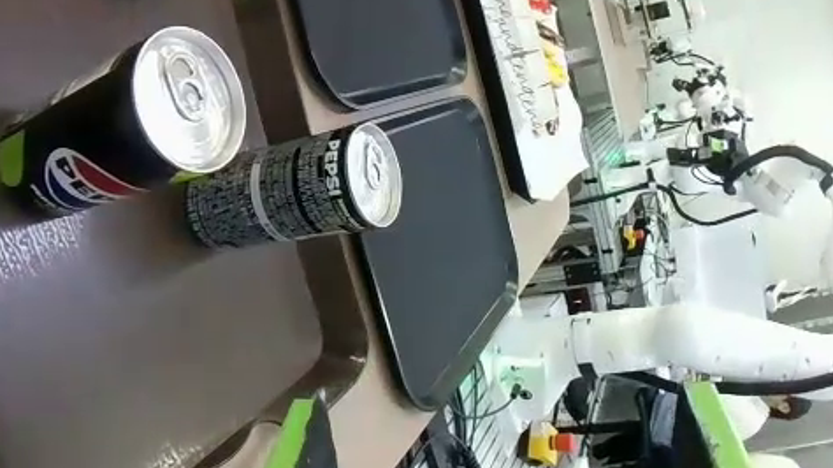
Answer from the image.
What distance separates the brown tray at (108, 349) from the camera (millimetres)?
Around 273 mm
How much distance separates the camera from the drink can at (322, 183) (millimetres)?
Around 288 mm
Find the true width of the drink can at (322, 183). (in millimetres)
Around 46 mm
